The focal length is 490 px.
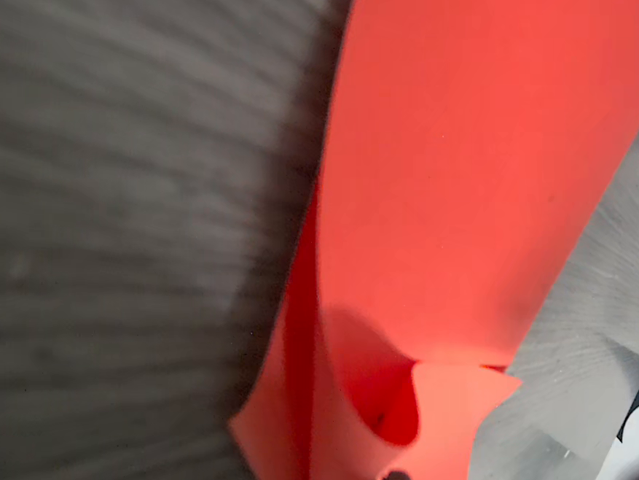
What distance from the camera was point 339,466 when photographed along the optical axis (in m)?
0.078

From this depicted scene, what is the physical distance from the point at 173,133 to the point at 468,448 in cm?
11.1

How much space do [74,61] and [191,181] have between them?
0.044 feet

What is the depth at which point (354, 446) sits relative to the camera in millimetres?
79

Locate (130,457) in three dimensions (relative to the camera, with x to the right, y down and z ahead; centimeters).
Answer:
(-2.0, 2.2, 5.5)

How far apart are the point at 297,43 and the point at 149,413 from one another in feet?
0.129

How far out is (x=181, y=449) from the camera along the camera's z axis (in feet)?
0.197

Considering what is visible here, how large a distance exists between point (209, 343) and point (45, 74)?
3.1 centimetres

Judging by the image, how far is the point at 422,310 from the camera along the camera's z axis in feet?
0.273

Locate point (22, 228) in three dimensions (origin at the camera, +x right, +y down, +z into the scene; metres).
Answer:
(-0.022, -0.001, 0.039)

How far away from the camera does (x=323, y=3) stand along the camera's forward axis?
4.8 centimetres

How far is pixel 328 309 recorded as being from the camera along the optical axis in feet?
0.218

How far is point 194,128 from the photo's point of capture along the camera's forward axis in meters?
0.045

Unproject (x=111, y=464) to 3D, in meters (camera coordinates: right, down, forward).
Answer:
(-0.021, 0.022, 0.054)

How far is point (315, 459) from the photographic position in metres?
0.074

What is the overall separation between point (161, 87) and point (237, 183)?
12 mm

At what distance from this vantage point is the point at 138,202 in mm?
44
